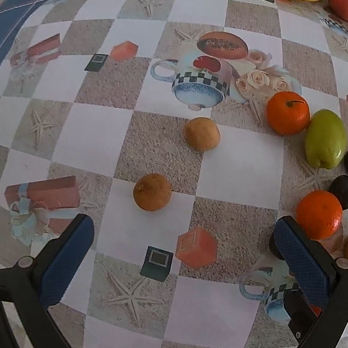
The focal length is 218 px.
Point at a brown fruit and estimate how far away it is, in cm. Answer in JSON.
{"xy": [152, 191], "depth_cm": 14.1}
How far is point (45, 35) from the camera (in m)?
0.228
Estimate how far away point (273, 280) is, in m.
0.135
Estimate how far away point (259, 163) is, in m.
0.167
